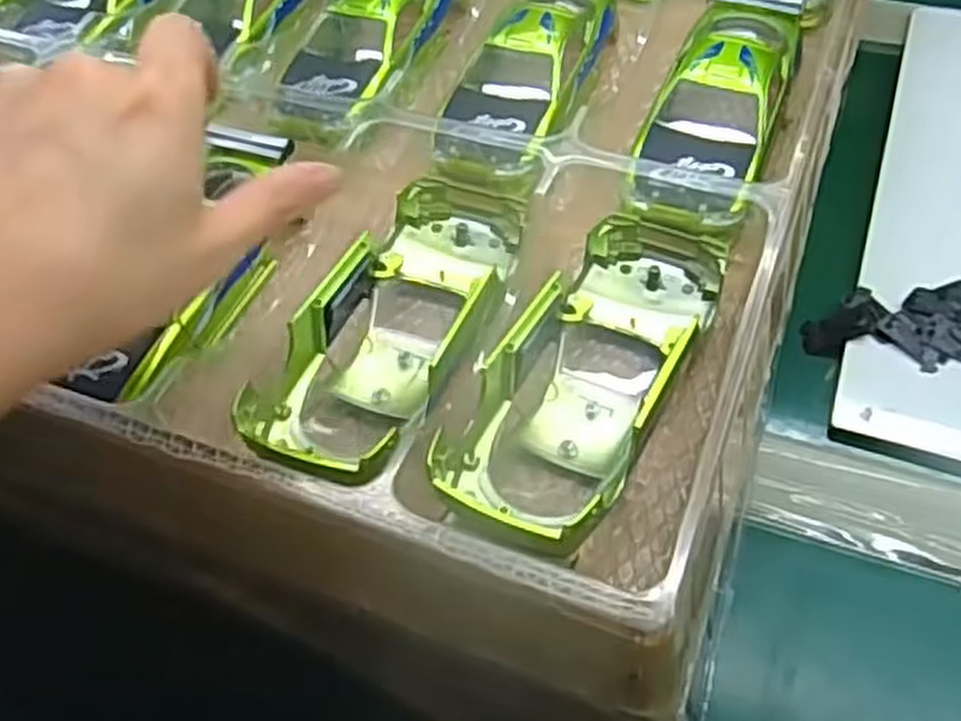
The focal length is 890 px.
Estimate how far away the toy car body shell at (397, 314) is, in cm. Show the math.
Endpoints: (476, 189), (288, 466)
Physical size ≈ 11.7 cm
Apparent size = √((476 - 288)² + (466 - 189)²) = 335 px
Distance = focal length · physical size / apparent size = 890 · 11.7 / 335 = 31.1 cm
